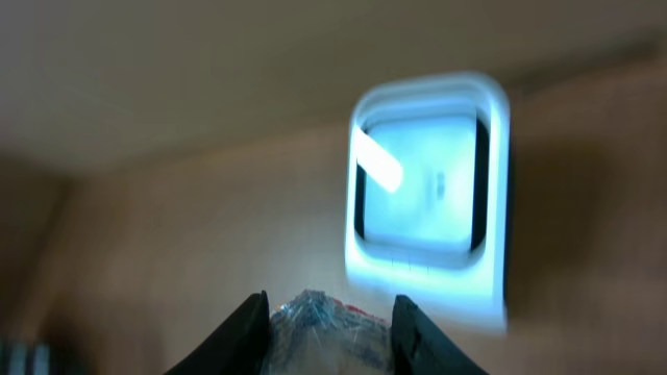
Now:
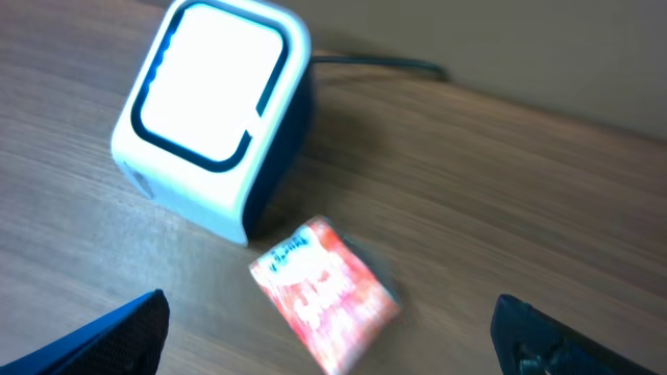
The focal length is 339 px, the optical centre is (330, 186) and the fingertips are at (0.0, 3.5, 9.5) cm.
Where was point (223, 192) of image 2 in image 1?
[479, 282]
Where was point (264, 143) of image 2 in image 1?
[499, 220]
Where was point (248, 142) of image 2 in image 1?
[483, 223]
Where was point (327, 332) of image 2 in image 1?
out of view
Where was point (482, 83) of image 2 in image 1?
out of view
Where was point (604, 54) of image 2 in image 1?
out of view
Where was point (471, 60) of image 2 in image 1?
out of view
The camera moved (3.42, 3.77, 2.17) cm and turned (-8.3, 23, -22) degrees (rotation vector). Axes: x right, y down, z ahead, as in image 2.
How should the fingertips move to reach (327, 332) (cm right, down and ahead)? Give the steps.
Same point in image 1: out of view, so can't triangulate
Depth ~ 18.2 cm
Right of the camera = (x - centre x) * depth / focal length = (327 - 330) * 18.2 / 339 = -0.2 cm
Down from the camera = (y - centre y) * depth / focal length = (332 - 186) * 18.2 / 339 = 7.8 cm
Offset = (right, down, depth) - fingertips = (-0.2, 7.8, 18.2) - (0.0, 3.5, 9.5) = (-0.2, 4.3, 8.7) cm
Between the fingers? no
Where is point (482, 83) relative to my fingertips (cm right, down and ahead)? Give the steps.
Same point in image 1: out of view, so can't triangulate
Depth ~ 25.7 cm
Right of the camera = (x - centre x) * depth / focal length = (482 - 330) * 25.7 / 339 = 11.5 cm
Down from the camera = (y - centre y) * depth / focal length = (83 - 186) * 25.7 / 339 = -7.8 cm
Offset = (right, down, depth) - fingertips = (11.5, -7.8, 25.7) - (0.0, 3.5, 9.5) = (11.5, -11.3, 16.2) cm
Between the fingers? no
